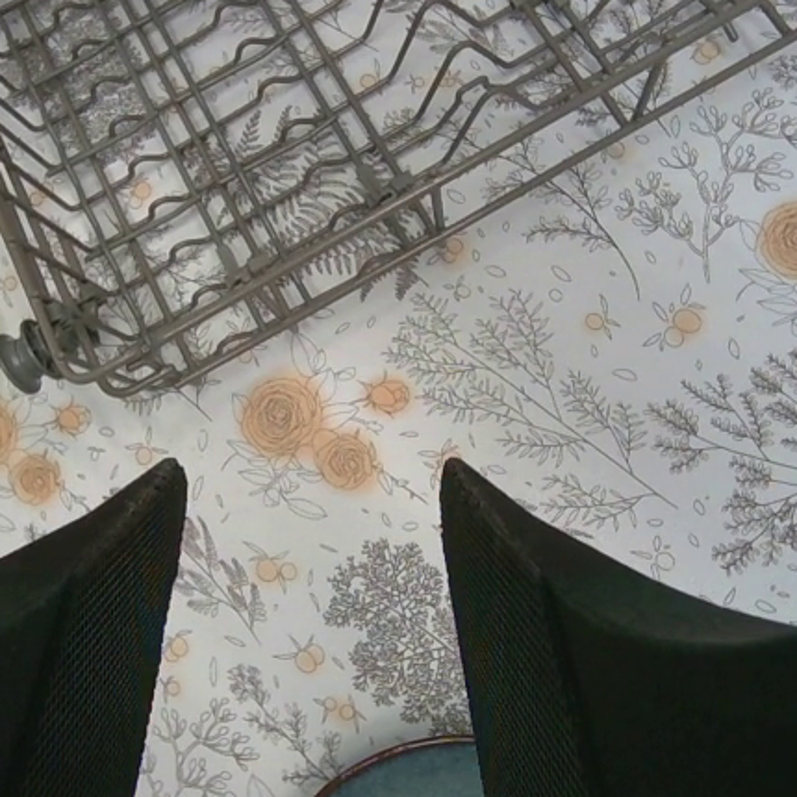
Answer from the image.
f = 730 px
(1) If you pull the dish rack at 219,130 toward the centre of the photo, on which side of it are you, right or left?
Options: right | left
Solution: right
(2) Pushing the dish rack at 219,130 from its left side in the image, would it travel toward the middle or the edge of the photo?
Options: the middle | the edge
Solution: the middle
